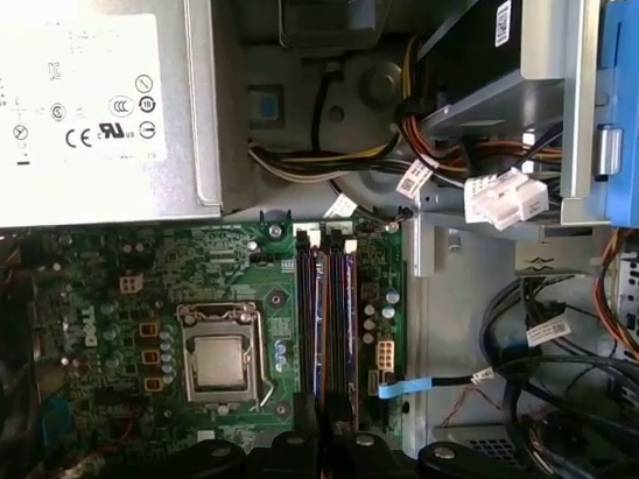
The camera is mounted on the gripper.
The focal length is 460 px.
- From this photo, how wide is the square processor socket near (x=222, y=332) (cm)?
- 5.0 centimetres
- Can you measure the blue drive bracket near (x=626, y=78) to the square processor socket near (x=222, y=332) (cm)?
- 23.2 centimetres
